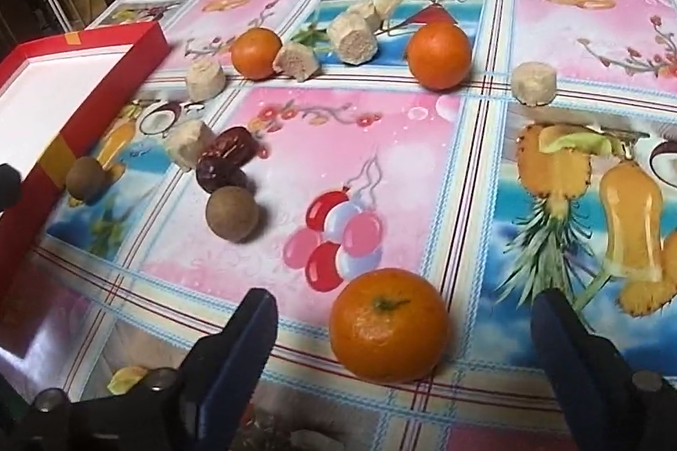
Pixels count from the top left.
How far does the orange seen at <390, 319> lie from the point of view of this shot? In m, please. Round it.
0.11
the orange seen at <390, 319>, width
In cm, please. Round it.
3
